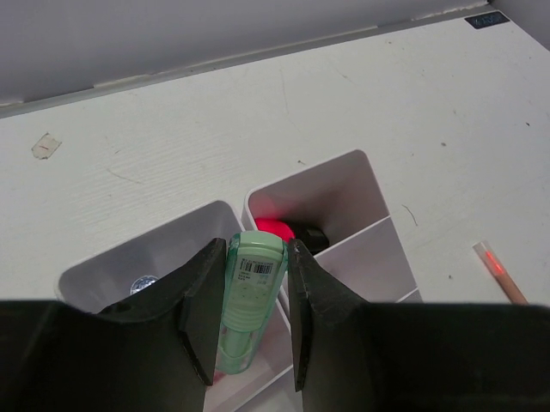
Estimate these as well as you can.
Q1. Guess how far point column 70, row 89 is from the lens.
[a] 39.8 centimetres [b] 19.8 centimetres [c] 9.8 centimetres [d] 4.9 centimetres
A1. [a]

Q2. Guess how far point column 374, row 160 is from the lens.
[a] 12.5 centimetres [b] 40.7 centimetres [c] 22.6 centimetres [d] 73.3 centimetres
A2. [b]

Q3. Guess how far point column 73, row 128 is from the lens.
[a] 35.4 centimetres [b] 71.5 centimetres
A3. [a]

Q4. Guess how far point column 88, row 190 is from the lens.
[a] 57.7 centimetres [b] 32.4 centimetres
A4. [b]

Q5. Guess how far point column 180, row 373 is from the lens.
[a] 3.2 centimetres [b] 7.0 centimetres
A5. [b]

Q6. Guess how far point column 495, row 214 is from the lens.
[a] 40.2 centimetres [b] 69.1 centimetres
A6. [a]

